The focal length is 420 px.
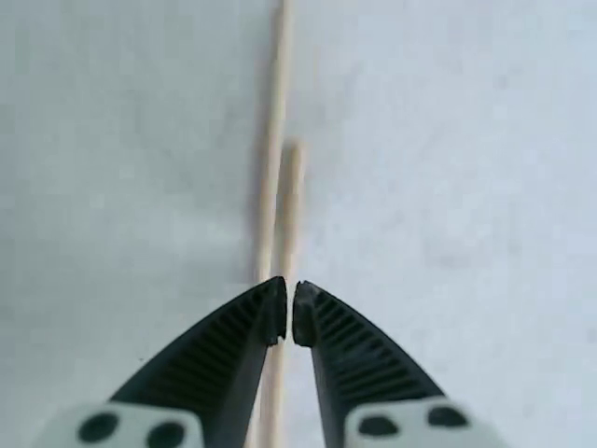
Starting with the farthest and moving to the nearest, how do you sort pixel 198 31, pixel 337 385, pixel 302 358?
pixel 302 358 → pixel 198 31 → pixel 337 385

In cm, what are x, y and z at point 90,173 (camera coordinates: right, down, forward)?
(-7.4, -1.6, 15.5)

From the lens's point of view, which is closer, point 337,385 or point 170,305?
point 337,385

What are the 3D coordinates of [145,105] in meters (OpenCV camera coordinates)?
(-0.052, -0.039, 0.151)

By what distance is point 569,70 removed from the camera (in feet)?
0.517

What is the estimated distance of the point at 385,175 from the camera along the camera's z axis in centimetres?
16.4

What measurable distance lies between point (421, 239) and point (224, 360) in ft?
0.344

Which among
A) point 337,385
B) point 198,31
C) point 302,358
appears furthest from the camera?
point 302,358

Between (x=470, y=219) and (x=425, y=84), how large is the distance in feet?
0.187

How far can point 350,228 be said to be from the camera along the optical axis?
0.168m

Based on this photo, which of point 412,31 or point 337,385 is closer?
point 337,385

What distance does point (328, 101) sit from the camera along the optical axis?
0.511 ft

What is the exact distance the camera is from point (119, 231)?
0.161 meters

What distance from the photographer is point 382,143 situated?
16.1cm

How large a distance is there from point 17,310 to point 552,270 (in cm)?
21.8

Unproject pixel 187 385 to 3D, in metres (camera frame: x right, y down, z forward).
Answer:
(-0.021, 0.034, 0.087)

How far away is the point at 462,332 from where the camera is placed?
0.602ft

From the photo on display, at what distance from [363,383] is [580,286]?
0.144 meters

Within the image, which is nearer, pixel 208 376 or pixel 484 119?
pixel 208 376

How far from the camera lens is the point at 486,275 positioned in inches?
7.01

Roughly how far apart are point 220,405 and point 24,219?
0.119m

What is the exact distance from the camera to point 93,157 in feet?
0.505

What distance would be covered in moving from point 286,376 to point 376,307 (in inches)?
1.86
